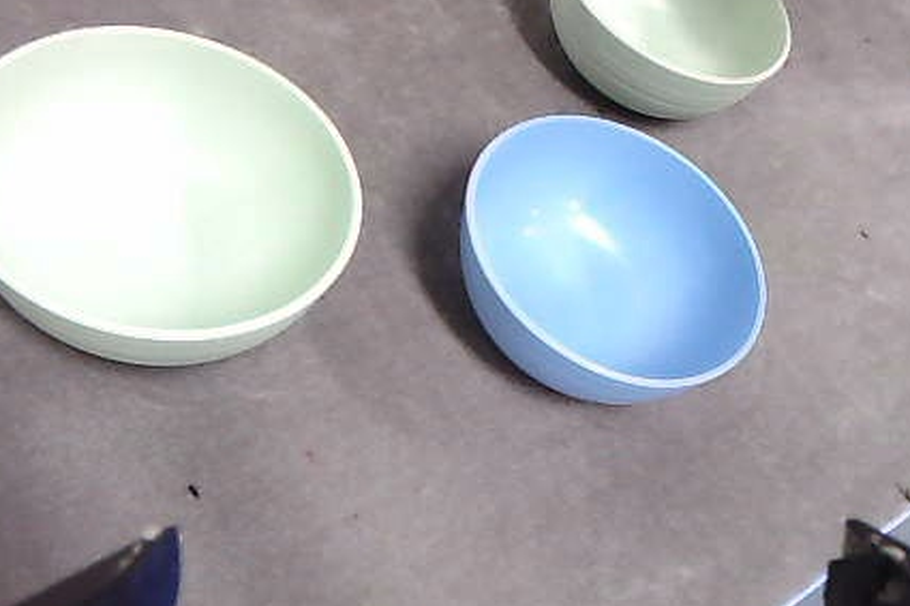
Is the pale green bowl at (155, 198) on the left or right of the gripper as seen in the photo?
left
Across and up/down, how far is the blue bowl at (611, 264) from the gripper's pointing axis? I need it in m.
right 0.048 m, down 0.046 m
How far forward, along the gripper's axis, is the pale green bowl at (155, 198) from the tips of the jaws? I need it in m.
0.274 m
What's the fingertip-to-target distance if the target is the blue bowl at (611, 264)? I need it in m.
0.337 m
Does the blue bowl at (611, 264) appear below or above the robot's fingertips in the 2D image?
above
